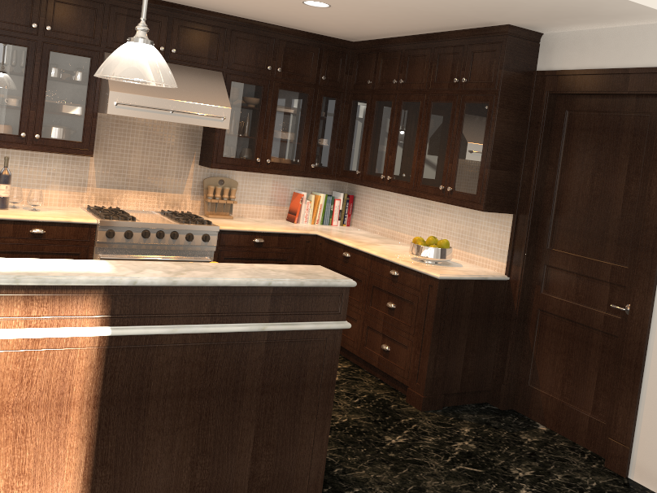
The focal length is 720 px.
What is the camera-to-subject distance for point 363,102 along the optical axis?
6.16m

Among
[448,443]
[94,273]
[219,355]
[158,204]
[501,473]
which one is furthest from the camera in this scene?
[158,204]

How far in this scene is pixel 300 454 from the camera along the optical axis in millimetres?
3180

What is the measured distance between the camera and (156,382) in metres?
2.80

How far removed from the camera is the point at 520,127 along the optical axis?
190 inches

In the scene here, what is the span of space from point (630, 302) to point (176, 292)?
271 cm

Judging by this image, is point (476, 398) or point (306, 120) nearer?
point (476, 398)

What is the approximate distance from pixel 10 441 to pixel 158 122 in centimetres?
374

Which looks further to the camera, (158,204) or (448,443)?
(158,204)

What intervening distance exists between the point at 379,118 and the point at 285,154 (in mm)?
884

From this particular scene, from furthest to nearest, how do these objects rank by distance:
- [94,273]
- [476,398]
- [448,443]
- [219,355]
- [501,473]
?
[476,398] → [448,443] → [501,473] → [219,355] → [94,273]

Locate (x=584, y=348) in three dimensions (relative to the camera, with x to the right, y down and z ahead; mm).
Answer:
(1609, 639, 4540)

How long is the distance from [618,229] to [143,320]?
295 centimetres

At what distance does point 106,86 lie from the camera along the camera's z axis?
204 inches

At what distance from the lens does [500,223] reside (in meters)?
5.07

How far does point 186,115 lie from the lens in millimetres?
5396

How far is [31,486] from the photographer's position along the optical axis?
2.64m

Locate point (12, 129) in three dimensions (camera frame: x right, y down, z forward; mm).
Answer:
(-2244, -832, 5120)

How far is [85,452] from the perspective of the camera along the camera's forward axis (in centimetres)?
271

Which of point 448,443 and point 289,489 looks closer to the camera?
point 289,489

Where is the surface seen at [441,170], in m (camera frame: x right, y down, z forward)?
(0.83, -0.55, 5.19)

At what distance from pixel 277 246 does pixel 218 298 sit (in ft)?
10.3

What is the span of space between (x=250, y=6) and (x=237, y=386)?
10.5ft
